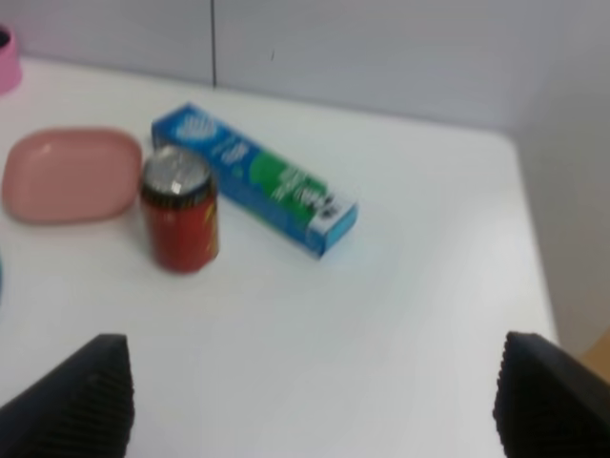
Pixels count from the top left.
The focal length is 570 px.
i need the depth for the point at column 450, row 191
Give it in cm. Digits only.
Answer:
67.3
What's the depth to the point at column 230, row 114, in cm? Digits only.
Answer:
73.9
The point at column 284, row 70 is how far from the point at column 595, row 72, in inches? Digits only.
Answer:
14.6
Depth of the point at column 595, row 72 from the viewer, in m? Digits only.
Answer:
0.688
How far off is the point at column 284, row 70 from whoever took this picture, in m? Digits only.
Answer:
0.724
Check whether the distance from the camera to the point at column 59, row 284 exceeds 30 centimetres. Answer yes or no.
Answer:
yes
